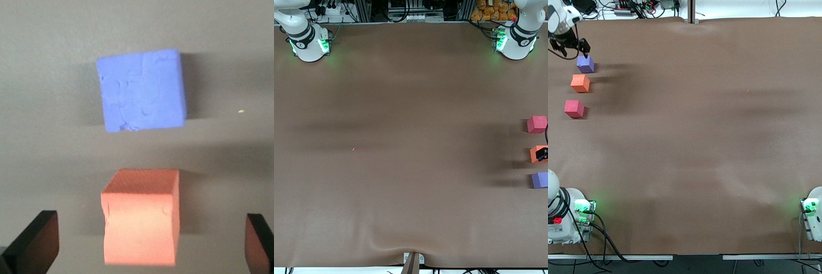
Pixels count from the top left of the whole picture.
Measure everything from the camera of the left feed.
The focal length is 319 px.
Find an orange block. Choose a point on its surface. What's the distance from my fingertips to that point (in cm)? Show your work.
Where the fingertips would meet: at (152, 231), depth ≈ 16.4 cm
Orange block: at (141, 226), depth ≈ 25.5 cm
Forward = object depth − fingertip depth = 25.5 − 16.4 = 9.1 cm
Right of the fingertips ≈ -1.5 cm
Down from the fingertips ≈ 3.1 cm
Straight-line distance = √(forward² + right² + down²) = √(9.1² + (-1.5)² + 3.1²) = 9.7 cm
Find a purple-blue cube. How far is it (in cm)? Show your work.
Location: (141, 90)
Opposite edges: (101, 96), (184, 86)
Apparent span = √((184 − 101)² + (96 − 86)²) = 84 px
Physical span ≈ 6.3 cm
Depth = focal length × physical span / apparent span = 319 × 6.3 / 84 = 23.9 cm
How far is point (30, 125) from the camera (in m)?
0.310
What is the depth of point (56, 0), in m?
0.289
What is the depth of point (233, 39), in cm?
28.2
